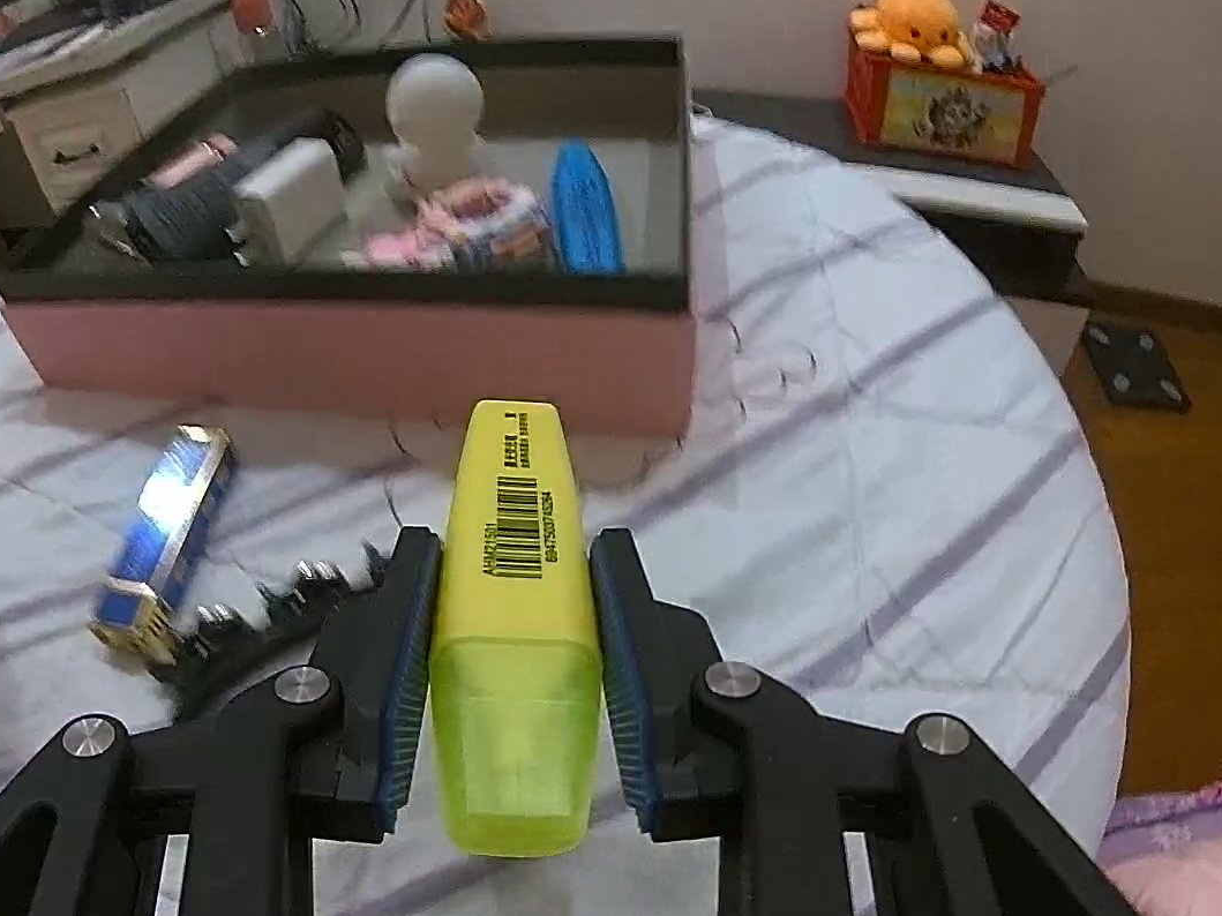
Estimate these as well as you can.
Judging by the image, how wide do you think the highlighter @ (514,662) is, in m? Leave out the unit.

0.023

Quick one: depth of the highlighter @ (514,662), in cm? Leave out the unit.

9.2

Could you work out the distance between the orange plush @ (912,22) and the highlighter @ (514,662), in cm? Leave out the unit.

114.8

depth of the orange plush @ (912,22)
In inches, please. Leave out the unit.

34.2

